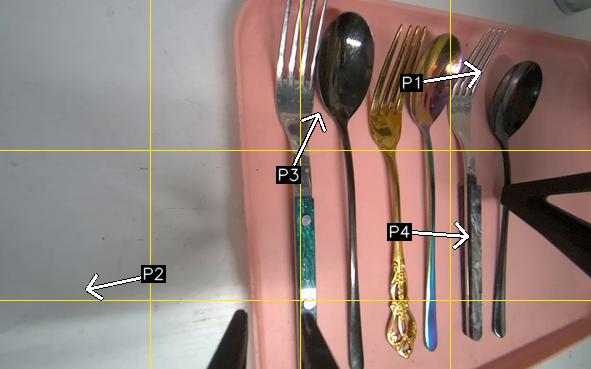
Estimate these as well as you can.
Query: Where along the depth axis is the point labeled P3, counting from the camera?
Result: 151 mm
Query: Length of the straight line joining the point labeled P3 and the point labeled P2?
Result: 152 mm
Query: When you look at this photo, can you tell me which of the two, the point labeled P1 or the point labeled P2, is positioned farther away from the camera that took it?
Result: the point labeled P1
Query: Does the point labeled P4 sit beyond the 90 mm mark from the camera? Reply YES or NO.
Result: YES
